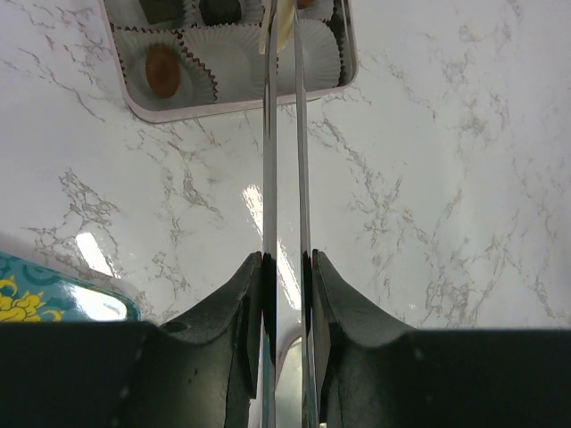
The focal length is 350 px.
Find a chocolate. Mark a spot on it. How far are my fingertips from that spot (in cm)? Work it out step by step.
Where the fingertips would meet: at (286, 259), depth: about 14.9 cm
Chocolate: at (161, 66), depth: about 26.1 cm
Ahead = object depth - fingertip depth = 26.1 - 14.9 = 11.2 cm
Right of the fingertips: about -9.5 cm
Down from the fingertips: about -13.1 cm
Distance = sqrt(ahead^2 + right^2 + down^2) = sqrt(11.2^2 + (-9.5)^2 + (-13.1)^2) = 19.7 cm
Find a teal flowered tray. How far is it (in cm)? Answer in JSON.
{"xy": [37, 293], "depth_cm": 26.9}
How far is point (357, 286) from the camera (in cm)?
38.5
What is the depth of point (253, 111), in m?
0.316
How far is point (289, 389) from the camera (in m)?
0.370
